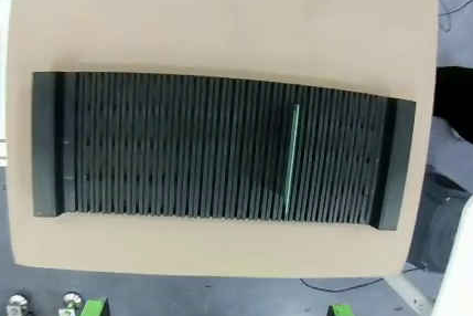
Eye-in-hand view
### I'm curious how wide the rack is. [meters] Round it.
0.18 m

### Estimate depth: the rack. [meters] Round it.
0.48 m

